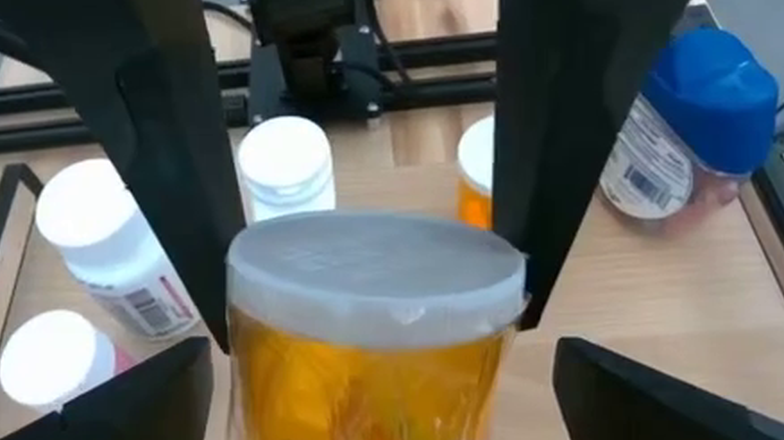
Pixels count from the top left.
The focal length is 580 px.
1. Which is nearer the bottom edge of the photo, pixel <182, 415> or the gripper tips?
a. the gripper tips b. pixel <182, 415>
b.
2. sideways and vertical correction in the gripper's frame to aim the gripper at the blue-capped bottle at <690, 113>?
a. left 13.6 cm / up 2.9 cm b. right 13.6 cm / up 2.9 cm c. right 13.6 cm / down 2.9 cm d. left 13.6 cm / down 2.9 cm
b.
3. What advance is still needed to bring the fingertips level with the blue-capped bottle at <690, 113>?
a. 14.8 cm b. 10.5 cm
a.
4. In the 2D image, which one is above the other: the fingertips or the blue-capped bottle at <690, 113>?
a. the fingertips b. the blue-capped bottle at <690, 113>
b.
